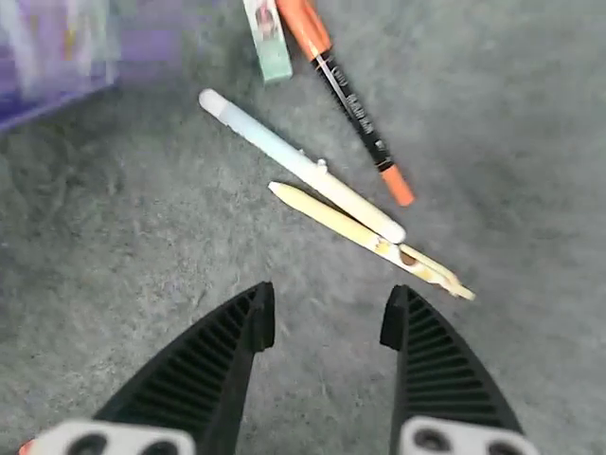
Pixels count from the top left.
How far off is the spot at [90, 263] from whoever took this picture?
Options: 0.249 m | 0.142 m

0.249 m

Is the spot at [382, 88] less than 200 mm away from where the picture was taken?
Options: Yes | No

No

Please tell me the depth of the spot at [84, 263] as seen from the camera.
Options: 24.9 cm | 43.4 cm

24.9 cm

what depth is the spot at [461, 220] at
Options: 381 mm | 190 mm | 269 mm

269 mm

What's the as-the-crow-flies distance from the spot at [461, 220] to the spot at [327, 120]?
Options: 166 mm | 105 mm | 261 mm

105 mm

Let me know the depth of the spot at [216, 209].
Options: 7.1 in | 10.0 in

10.0 in

